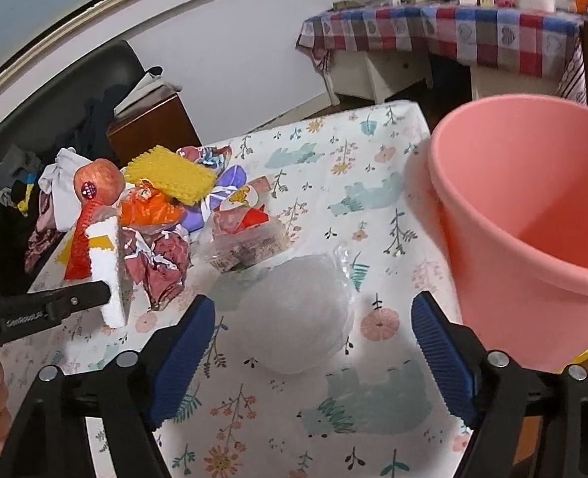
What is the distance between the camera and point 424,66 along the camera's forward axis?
1341 mm

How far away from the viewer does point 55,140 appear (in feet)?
2.702

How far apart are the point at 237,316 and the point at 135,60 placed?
1124 millimetres

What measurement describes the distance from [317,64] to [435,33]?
31.07 inches

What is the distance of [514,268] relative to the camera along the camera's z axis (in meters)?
0.119

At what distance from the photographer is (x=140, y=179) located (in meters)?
0.246

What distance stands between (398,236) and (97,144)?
2.685ft

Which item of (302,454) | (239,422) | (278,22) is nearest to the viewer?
(302,454)

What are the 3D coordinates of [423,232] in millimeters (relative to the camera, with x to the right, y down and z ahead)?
(83, -3, 184)

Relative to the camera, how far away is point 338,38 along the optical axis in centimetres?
118.2

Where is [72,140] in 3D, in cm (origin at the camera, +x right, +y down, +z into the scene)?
(-66.1, -26.9, 69.7)

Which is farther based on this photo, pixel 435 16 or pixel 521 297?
pixel 435 16

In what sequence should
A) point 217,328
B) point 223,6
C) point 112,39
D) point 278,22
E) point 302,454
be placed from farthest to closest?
point 278,22 → point 223,6 → point 112,39 → point 217,328 → point 302,454

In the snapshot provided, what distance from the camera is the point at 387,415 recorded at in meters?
0.121

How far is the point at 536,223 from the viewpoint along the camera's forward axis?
27.7 centimetres

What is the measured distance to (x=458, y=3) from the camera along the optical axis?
71.8 cm

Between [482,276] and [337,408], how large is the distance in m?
0.107

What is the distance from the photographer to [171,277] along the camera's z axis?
0.712ft

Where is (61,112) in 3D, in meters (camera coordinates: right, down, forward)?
(-0.875, -0.439, 0.820)

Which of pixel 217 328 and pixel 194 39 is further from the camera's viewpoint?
pixel 194 39

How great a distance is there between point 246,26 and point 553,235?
1.471 metres

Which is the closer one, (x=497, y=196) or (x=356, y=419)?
(x=356, y=419)

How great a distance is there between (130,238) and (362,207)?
0.649 feet
